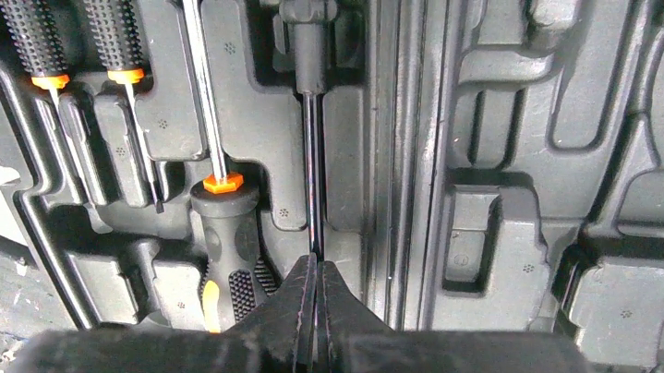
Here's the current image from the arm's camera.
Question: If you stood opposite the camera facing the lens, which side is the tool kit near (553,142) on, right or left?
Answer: left

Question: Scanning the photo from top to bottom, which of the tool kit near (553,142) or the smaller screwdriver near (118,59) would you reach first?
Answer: the smaller screwdriver

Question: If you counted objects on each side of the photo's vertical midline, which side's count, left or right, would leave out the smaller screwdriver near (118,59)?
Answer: right

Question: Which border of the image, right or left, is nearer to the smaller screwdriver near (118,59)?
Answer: left

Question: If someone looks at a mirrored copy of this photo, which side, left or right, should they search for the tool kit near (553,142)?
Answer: left

